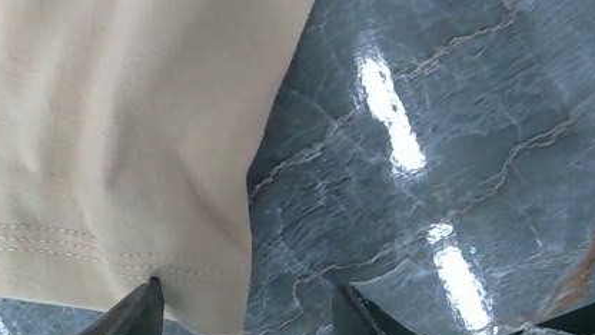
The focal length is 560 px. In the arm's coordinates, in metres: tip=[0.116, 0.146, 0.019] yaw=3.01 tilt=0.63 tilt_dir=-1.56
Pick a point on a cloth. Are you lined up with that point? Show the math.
Cloth: pixel (46, 56)
Where the gripper would land if it went straight down: (250, 287)
Gap right in the image ≈ -0.052 m
Gap up in the image ≈ 0.063 m
Image right, in the arm's axes = (cos(yaw), sin(yaw)) = (cos(3.01), sin(3.01)) = (-0.991, 0.131)
Image up, in the arm's axes = (-sin(yaw), cos(yaw)) = (-0.131, -0.991)
Move = gap right · image right + gap up · image up = -0.052 · (-0.991, 0.131) + 0.063 · (-0.131, -0.991) = (0.043, -0.069) m
New position = tip + move = (0.116, 0.146) + (0.043, -0.069) = (0.159, 0.077) m
Distance to move = √(0.043² + (-0.069)²) = 0.081 m
Lined up (within 0.02 m)? 0.081 ≥ 0.02, so no
